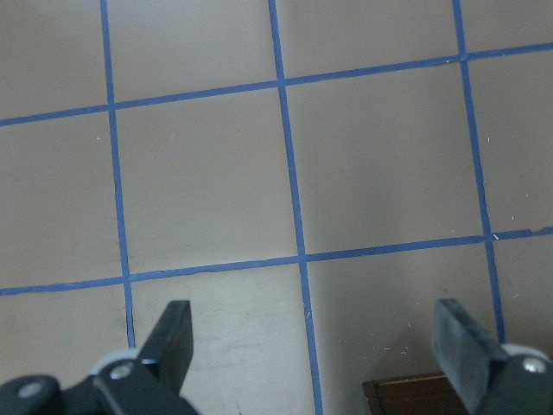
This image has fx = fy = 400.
depth of pixel [235, 120]
A rough figure will do.
=> 55 centimetres.
depth of pixel [66, 44]
A rough figure will do.
=> 57 centimetres.
depth of pixel [485, 253]
A rough figure will do.
=> 52 centimetres.
depth of pixel [518, 47]
A rough figure will do.
=> 53 centimetres.
depth of pixel [391, 387]
A rough figure will do.
=> 49 centimetres.
depth of pixel [294, 381]
A rough figure will do.
=> 52 centimetres.
